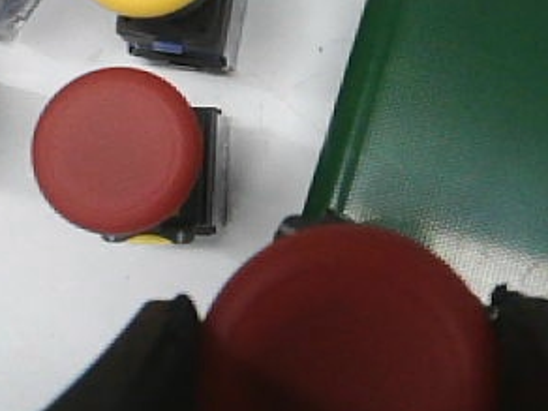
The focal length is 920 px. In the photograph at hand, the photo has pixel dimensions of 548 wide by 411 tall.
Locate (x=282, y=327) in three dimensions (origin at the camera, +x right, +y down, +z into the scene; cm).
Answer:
(0.1, 1.5, 11.5)

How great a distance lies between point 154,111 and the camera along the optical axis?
20.7 cm

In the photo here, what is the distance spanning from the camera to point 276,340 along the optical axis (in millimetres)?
115

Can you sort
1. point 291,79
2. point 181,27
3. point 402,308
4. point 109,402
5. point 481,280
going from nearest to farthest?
point 109,402 < point 402,308 < point 481,280 < point 181,27 < point 291,79

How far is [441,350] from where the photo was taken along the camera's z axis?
0.113m

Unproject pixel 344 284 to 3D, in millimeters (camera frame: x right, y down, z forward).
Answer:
(9, 10, 115)

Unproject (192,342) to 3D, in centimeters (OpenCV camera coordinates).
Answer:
(-1.0, 1.8, 12.2)

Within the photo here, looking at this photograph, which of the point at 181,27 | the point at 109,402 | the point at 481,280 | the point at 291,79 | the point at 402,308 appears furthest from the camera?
the point at 291,79

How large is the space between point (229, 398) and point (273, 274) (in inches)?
0.63

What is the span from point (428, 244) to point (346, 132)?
0.105 feet

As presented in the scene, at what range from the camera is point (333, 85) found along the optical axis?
28.0 cm

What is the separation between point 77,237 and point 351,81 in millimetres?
112

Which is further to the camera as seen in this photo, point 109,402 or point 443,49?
point 443,49

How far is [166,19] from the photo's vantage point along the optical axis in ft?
0.792

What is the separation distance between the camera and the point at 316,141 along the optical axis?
0.917ft

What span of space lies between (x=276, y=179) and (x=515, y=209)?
0.092 metres

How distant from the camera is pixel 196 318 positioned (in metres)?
0.126

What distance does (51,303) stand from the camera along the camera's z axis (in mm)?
285

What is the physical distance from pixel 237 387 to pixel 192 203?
0.132 meters

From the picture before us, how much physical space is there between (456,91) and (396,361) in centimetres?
10.8

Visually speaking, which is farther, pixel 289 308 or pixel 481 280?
pixel 481 280

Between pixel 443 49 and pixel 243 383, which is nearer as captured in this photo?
pixel 243 383

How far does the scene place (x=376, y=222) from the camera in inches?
8.20
